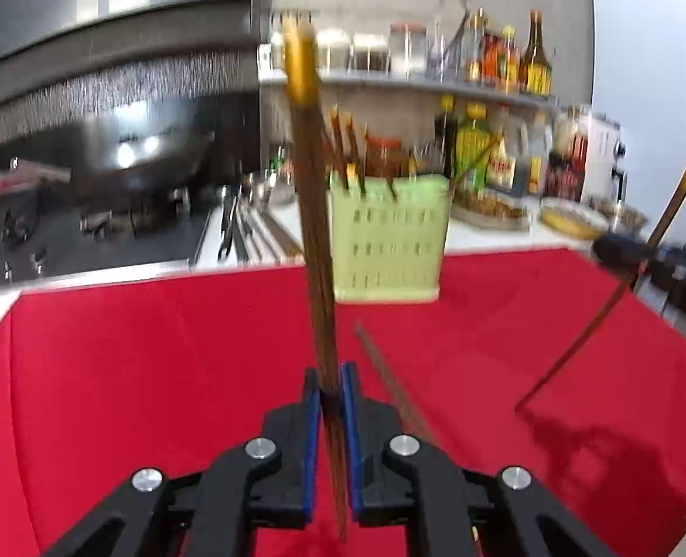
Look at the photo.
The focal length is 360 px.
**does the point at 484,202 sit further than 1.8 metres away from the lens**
No.

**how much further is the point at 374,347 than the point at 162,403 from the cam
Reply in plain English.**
The distance from the camera to the point at 374,347 exceeds that to the point at 162,403 by 0.080 metres.

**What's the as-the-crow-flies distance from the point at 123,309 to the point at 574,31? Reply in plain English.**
The direct distance between the point at 123,309 and the point at 574,31 works out to 1.418 metres.

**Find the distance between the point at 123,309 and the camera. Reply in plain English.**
Relative to the camera, the point at 123,309 sits at a depth of 0.393 metres.

